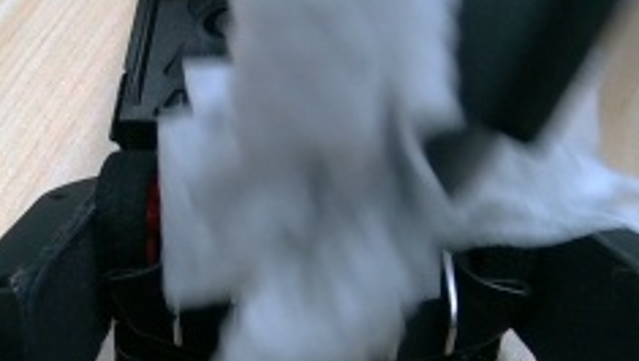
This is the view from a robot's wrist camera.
The spot at (6, 69) sits 14 centimetres from the camera.
The distance of the spot at (194, 259) from the spot at (512, 286) is about 4 centimetres.
In camera coordinates, the spot at (131, 310) has a depth of 8 centimetres.
The spot at (360, 194) has a depth from the camera of 6 centimetres.
The z-distance from the camera to the spot at (512, 286) is 8 centimetres.
